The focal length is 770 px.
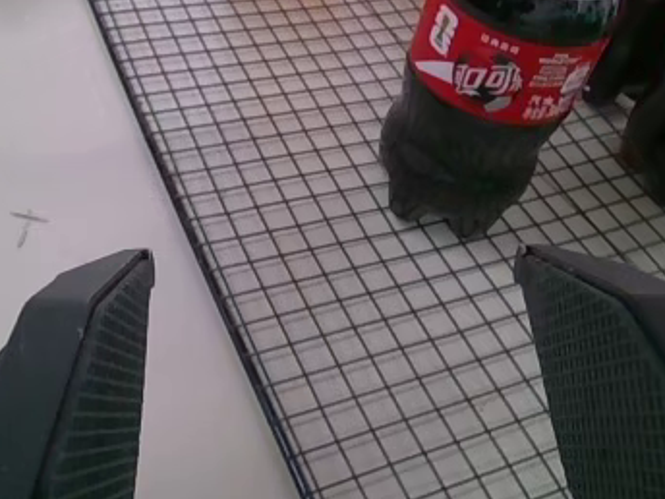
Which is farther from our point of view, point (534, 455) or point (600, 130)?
point (600, 130)

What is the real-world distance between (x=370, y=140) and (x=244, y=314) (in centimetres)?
11.4

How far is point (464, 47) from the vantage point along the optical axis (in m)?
0.254

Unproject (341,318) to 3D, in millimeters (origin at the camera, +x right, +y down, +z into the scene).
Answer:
(3, 24, 274)

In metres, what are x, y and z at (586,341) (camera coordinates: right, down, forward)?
(0.028, 0.010, 0.087)

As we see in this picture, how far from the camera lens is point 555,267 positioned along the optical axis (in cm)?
9.6

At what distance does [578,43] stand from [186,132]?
0.516ft

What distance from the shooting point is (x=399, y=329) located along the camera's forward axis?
27.6cm

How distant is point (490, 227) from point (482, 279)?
0.026 metres

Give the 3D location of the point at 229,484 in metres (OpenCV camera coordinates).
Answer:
(-0.031, 0.070, 0.225)

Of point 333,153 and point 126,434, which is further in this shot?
point 333,153

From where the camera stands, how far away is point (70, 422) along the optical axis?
6.5cm

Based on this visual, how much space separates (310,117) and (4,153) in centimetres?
13.2

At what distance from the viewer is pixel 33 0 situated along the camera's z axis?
0.354 metres

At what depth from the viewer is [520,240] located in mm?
319

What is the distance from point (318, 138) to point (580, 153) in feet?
0.409

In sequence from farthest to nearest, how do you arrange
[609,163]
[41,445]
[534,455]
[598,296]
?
1. [609,163]
2. [534,455]
3. [598,296]
4. [41,445]

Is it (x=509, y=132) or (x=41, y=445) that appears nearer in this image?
(x=41, y=445)

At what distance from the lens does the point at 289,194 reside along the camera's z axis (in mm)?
308

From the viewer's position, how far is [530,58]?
0.251 m

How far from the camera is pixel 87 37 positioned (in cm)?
34.5

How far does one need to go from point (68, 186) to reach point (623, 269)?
238mm

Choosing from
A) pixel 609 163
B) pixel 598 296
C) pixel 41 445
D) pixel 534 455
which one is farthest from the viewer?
pixel 609 163
